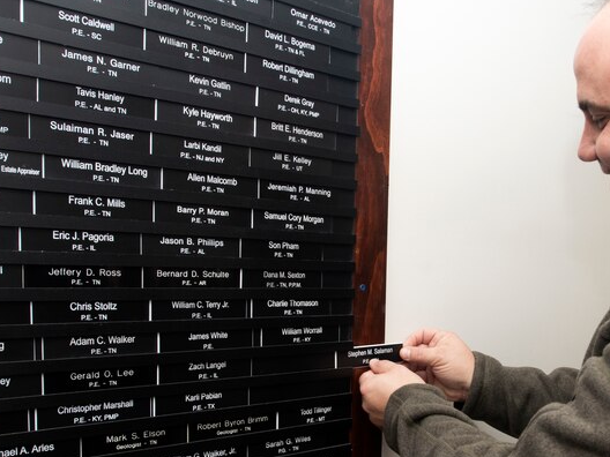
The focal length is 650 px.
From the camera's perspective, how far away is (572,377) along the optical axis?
1.11 meters

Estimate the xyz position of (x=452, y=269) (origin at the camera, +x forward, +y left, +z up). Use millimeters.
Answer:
(1196, -275, -78)

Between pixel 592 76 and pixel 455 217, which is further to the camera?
pixel 455 217

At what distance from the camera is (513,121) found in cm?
130

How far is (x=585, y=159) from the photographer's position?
0.96m

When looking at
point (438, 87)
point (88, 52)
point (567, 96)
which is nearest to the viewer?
point (88, 52)

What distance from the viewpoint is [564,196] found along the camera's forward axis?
1.43 metres

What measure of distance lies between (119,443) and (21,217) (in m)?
0.29

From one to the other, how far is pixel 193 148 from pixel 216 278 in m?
0.17

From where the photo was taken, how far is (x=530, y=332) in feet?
4.48

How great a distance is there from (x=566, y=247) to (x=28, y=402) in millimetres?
1169

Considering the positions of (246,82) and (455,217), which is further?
(455,217)

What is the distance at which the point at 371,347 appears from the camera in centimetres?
104

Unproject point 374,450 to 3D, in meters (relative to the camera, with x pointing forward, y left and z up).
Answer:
(1.06, -0.12, -0.38)

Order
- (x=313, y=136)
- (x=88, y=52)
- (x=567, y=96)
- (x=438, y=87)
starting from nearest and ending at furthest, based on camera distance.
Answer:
(x=88, y=52) < (x=313, y=136) < (x=438, y=87) < (x=567, y=96)

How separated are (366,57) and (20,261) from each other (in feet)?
1.98

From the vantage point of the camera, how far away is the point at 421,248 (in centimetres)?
115

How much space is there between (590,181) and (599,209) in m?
0.08

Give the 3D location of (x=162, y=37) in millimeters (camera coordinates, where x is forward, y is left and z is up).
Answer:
(848, 176, 235)

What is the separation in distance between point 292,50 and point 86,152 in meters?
0.34

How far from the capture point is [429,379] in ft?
3.65

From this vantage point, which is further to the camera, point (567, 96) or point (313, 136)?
point (567, 96)

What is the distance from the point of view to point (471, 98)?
123 cm
